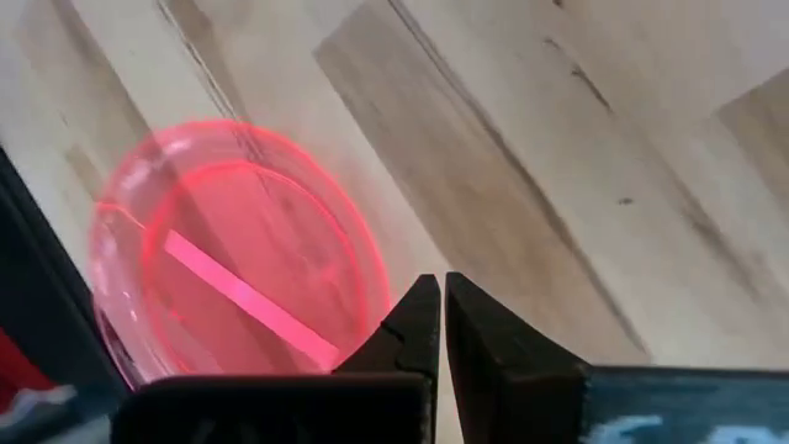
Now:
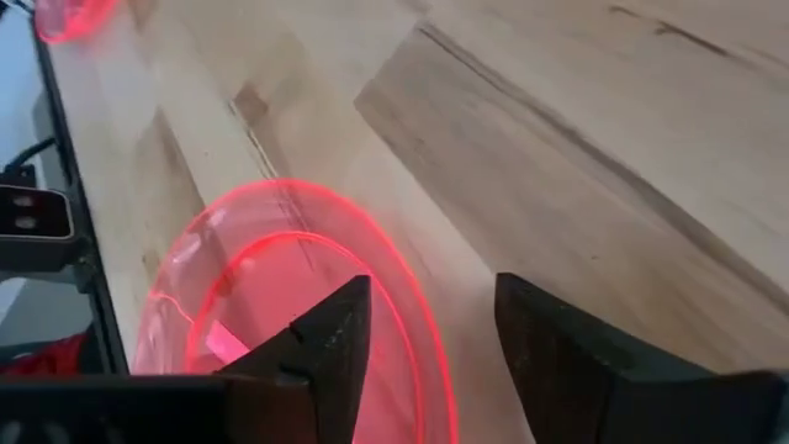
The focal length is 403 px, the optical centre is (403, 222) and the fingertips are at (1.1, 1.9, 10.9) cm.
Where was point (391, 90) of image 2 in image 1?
[350, 50]
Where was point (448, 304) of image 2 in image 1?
[389, 243]
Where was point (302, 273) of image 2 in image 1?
[261, 201]
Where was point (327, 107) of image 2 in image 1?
[282, 48]
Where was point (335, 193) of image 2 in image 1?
[295, 144]
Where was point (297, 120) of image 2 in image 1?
[248, 50]
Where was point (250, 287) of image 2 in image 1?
[206, 204]
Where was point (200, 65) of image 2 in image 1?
out of view
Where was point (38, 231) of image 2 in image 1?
out of view
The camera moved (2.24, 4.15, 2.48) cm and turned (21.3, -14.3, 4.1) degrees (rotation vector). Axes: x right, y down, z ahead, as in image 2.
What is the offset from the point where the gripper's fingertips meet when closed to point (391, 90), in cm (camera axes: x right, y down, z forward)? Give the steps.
In image 1: (350, 50)
Lens distortion: small
Without the rotation = (350, 50) rotated by (-21.3, 14.3, -4.1) degrees = (446, 210)
Disparity in y = 210 - 90 = 120 px
Pixels from centre = 210 - 222 = -12 px
Depth = (focal length × move down - pixels from centre × move ahead) / disparity = (403 × 4.15 - (-12) × 2.48) / 120 = (1672.45 - (-29.76)) / 120 = 1702.21 / 120 = 14.2 cm
Right of the camera = (x - centre x) × depth / focal length = (391 - 403) × 14.2 / 403 = -0.4 cm
Down from the camera = (y - centre y) × depth / focal length = (90 - 222) × 14.2 / 403 = -4.7 cm
From the fingertips = (right, down, depth) - fingertips = (-0.4, -4.7, 14.2) - (1.1, 1.9, 10.9) = (-1.5, -6.6, 3.3) cm
Between the fingers? no
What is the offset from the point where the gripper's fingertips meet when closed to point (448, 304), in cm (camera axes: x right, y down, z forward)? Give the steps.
In image 1: (389, 243)
Lens distortion: small
Without the rotation = (389, 243) rotated by (-21.3, 14.3, -4.1) degrees = (503, 404)
Disparity in y = 404 - 304 = 100 px
Pixels from centre = 404 - 222 = 182 px
Depth = (focal length × move down - pixels from centre × move ahead) / disparity = (403 × 4.15 - 182 × 2.48) / 100 = (1672.45 - 451.36) / 100 = 1221.09 / 100 = 12.2 cm
Right of the camera = (x - centre x) × depth / focal length = (448 - 403) × 12.2 / 403 = 1.4 cm
Down from the camera = (y - centre y) × depth / focal length = (304 - 222) × 12.2 / 403 = 2.5 cm
From the fingertips = (right, down, depth) - fingertips = (1.4, 2.5, 12.2) - (1.1, 1.9, 10.9) = (0.3, 0.6, 1.3) cm
Between the fingers? maybe
